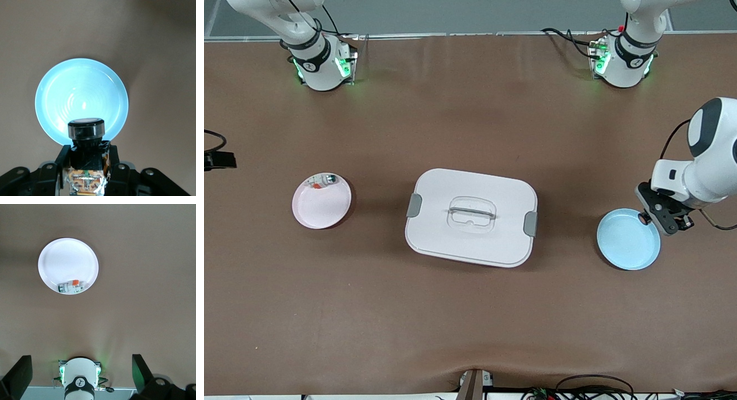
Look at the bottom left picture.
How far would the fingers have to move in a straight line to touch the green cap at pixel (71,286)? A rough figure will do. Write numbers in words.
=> thirty-nine centimetres
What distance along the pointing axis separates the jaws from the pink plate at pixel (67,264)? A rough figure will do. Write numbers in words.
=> thirty-eight centimetres
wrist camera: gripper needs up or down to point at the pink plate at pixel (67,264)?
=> up
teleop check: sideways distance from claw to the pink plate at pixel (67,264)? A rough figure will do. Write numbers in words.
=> seven centimetres left
